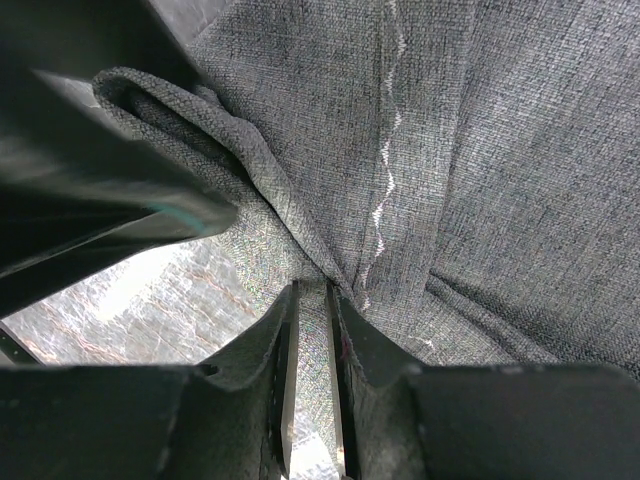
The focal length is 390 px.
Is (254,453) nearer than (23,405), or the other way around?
(23,405)

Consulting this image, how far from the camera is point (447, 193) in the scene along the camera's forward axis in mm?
148

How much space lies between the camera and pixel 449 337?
0.164 m

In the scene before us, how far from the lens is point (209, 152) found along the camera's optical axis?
0.424ft

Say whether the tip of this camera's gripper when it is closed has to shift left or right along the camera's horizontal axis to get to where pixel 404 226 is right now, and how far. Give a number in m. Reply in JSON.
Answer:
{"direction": "right", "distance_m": 0.036}

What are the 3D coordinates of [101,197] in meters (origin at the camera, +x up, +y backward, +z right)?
(0.009, -0.083, -0.046)

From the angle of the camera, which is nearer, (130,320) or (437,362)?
(437,362)

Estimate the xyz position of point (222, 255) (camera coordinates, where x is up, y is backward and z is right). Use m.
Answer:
(-0.007, -0.186, -0.045)

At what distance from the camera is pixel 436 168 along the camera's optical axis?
0.473ft

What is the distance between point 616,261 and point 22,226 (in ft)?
0.583

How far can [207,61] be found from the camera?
148 millimetres

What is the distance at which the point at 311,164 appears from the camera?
155 mm

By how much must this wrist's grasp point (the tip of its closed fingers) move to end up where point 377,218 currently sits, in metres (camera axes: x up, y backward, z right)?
(0.030, -0.006, 0.025)

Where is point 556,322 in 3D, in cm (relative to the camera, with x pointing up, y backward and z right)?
(-3.2, -15.3, 9.4)

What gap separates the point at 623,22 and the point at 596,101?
0.072 feet

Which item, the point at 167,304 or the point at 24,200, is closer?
the point at 24,200

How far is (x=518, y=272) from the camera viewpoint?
0.150 meters

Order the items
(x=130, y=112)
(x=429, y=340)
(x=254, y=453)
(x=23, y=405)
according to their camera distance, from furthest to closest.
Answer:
(x=429, y=340) > (x=130, y=112) > (x=254, y=453) > (x=23, y=405)

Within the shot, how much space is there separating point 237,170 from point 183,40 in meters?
0.064

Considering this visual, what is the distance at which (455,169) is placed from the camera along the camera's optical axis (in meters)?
0.144

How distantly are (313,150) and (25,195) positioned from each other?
100 millimetres

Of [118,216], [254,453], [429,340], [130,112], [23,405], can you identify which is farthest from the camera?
[429,340]

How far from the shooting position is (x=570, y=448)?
3.0 centimetres

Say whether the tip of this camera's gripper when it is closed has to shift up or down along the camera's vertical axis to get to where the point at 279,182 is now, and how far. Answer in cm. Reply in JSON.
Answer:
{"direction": "up", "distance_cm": 4.2}

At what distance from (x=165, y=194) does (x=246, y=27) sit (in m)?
0.087

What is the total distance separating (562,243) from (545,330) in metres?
0.037

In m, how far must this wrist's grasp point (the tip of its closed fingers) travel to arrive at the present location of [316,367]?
0.041
